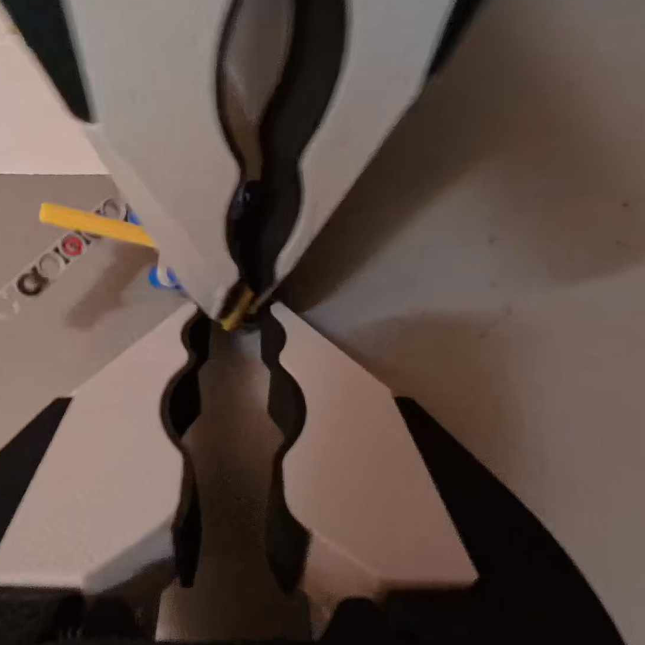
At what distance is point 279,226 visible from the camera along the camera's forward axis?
10.4cm

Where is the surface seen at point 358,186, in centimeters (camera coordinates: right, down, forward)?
(0.9, -4.6, 17.1)

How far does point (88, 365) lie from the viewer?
14.2 cm

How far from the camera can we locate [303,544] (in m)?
0.068

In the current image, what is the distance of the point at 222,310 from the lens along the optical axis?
0.118 meters

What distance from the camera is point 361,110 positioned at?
0.090 m

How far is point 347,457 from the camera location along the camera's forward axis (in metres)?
0.084

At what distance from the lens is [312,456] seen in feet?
0.272

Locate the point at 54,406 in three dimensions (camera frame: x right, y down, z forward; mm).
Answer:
(-53, 17, 84)

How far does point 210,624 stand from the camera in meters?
0.122

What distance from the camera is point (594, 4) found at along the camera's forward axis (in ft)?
0.662

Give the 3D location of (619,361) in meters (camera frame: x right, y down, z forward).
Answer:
(0.084, 0.013, 0.158)

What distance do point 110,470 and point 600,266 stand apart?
0.158m
